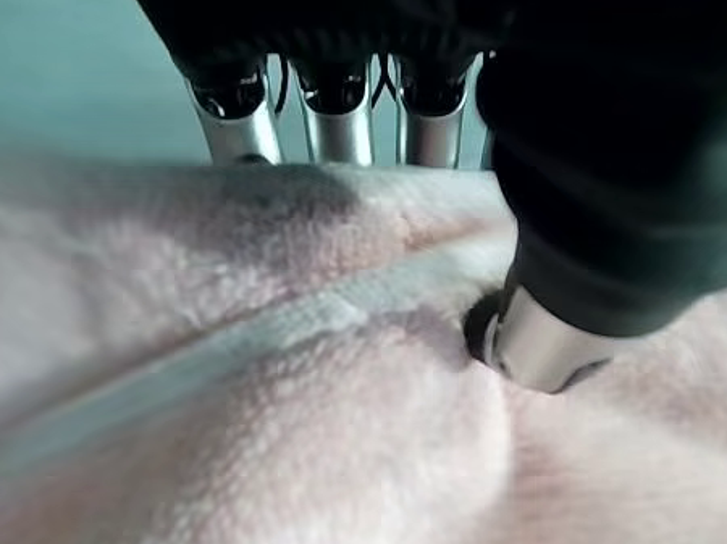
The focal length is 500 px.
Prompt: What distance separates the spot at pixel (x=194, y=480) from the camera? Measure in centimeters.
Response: Depth: 11.4 cm.

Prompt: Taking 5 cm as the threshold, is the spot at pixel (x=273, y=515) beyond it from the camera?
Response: yep

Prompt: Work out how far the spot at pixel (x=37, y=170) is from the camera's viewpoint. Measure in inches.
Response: Close to 6.1 in.

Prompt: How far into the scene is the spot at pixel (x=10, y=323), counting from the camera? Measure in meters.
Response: The camera is 0.144 m from the spot at pixel (x=10, y=323).

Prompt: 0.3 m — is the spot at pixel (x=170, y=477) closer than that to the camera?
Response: yep

